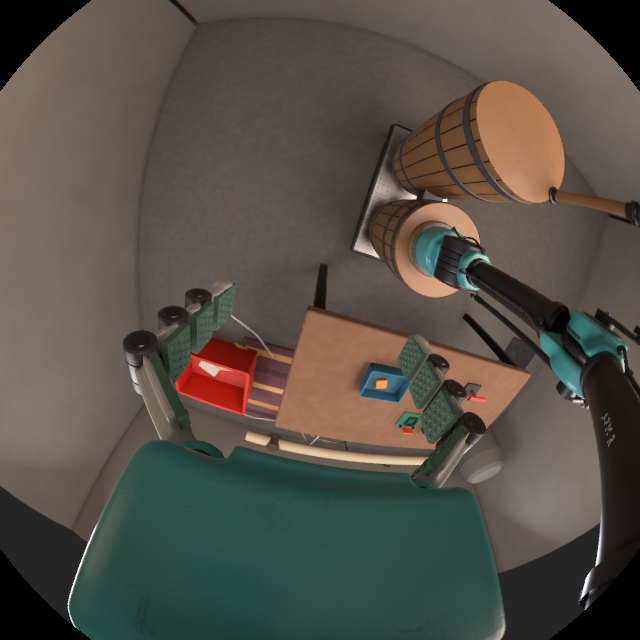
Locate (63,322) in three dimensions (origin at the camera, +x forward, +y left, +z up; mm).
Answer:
(865, 1628, -16)

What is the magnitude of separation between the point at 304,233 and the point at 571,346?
1459mm

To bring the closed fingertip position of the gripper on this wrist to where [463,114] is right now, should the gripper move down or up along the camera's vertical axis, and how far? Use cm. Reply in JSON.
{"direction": "up", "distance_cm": 51.7}

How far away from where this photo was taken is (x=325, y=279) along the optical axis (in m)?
1.247

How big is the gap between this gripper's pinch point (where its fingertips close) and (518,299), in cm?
39.3

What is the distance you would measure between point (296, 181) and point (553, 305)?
143.4 centimetres

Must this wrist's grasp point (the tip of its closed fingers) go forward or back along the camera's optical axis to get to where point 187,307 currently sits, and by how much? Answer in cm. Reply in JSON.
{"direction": "back", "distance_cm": 4.7}

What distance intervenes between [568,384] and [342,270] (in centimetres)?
144.7

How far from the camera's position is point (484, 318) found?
1.662m

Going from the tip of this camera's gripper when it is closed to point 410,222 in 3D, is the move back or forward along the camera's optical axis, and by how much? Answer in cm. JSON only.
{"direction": "forward", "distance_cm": 56.1}

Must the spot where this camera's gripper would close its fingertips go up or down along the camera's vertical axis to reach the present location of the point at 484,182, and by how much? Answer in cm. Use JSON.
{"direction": "up", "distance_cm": 37.4}

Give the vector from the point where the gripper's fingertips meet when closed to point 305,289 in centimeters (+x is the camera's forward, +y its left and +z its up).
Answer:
(147.7, 10.1, 21.3)

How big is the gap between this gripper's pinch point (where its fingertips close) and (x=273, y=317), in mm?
1628

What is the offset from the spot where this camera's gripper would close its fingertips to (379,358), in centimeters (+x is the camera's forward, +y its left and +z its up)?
(74.7, -23.1, -14.8)

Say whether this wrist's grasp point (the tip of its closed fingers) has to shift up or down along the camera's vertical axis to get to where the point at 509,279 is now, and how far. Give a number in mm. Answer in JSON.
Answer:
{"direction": "up", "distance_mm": 82}

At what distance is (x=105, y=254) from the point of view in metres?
1.147

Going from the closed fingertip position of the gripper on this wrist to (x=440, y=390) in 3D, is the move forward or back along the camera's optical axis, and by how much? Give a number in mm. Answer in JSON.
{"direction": "back", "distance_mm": 47}

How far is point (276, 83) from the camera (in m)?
0.953

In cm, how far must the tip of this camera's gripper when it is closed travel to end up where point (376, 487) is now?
11.4

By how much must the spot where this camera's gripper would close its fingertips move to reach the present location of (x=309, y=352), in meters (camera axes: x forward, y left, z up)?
(0.746, 0.041, -0.121)
